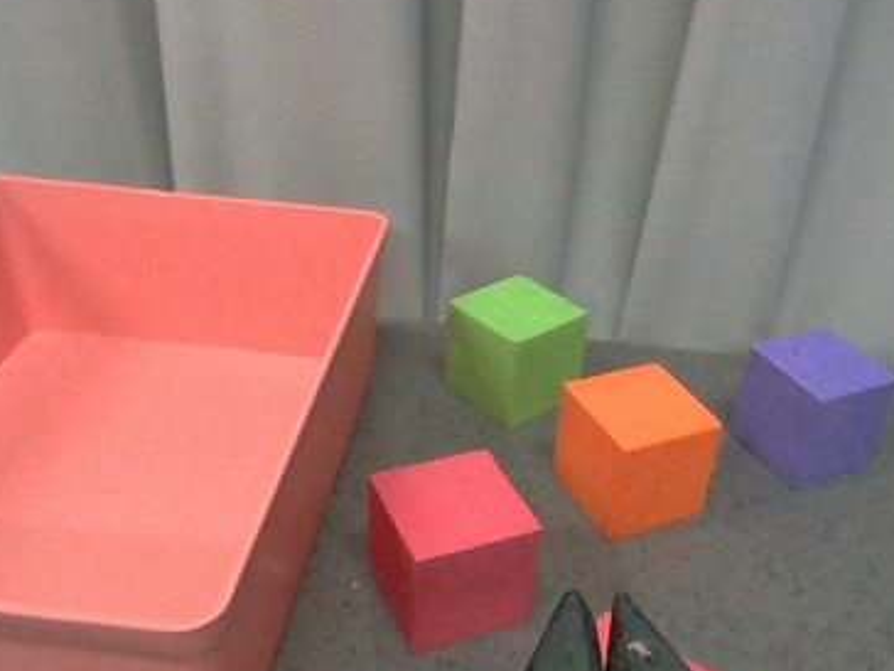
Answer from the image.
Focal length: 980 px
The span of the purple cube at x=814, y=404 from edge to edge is 8.1 centimeters.
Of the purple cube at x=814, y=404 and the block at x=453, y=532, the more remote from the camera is the purple cube.
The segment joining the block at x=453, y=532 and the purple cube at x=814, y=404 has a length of 22.7 centimeters.
